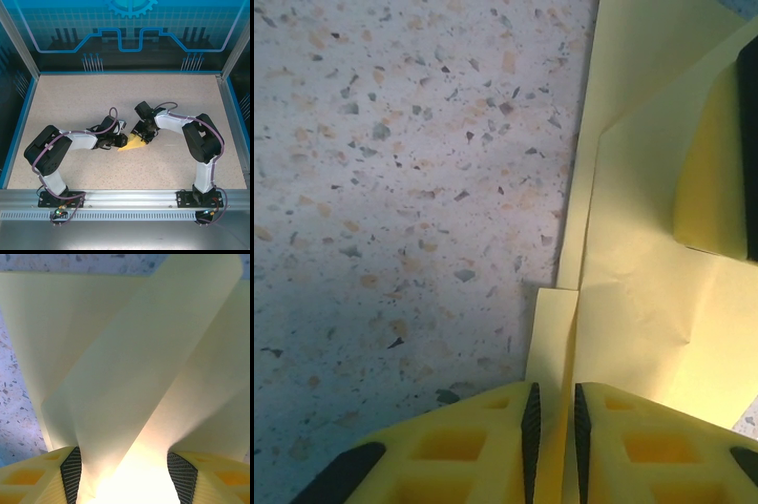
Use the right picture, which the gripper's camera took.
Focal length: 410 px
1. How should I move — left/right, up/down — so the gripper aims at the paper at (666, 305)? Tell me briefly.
Just 1.2 in right and 0.4 in up.
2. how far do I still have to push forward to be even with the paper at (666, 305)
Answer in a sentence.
I'd say 1.0 in.
